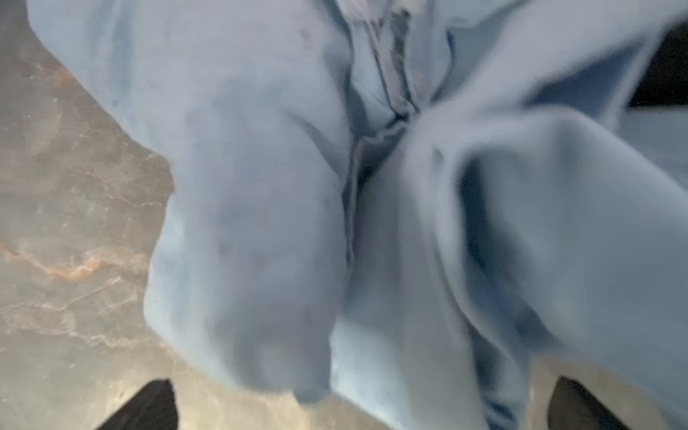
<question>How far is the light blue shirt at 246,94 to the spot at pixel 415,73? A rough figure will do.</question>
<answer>~6 cm</answer>
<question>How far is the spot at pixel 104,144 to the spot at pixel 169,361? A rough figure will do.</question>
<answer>~12 cm</answer>
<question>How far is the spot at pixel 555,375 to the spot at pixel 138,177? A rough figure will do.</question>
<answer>~23 cm</answer>
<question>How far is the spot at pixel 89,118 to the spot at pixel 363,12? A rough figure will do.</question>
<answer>~19 cm</answer>
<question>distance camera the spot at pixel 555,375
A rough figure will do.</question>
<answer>~19 cm</answer>
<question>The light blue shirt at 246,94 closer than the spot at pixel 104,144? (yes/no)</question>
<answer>yes</answer>
